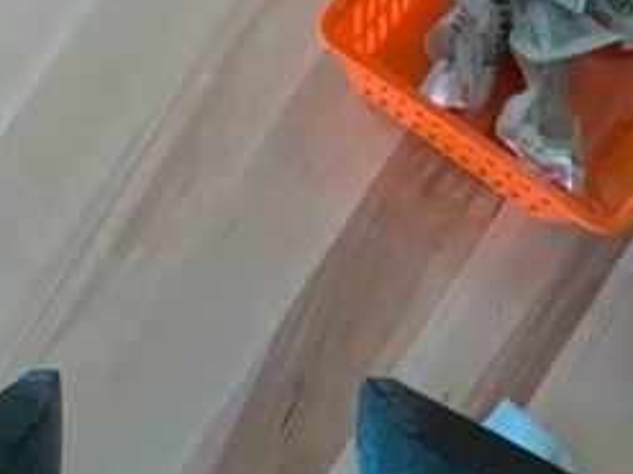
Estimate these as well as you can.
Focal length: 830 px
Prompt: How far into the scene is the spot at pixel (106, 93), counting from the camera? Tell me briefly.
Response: The camera is 13.0 in from the spot at pixel (106, 93).

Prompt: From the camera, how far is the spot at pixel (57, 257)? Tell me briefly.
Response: The depth is 12.3 in.

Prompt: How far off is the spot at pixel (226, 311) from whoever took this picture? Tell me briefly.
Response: Roughly 12.3 in.

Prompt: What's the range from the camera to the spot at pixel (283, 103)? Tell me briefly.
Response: Somewhere near 13.1 in.

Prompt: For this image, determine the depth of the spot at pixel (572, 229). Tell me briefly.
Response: That's 12.8 in.

